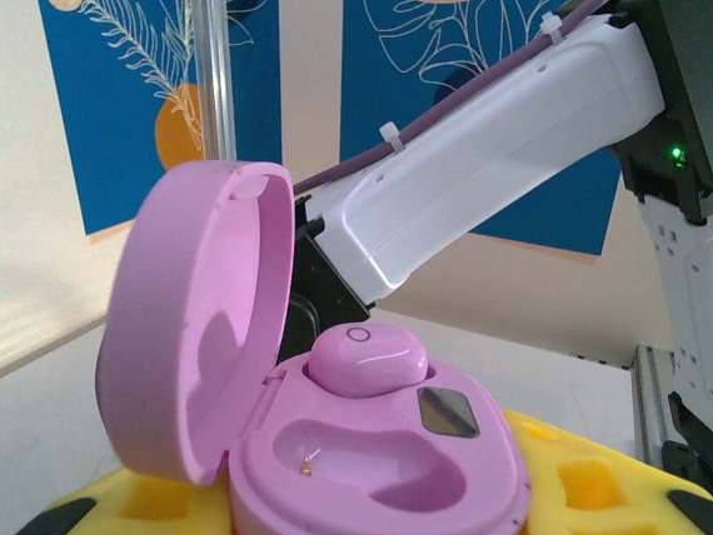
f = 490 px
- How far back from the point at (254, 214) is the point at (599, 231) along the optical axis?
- 588 mm
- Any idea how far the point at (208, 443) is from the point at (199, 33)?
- 870 mm
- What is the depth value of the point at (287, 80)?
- 801 mm
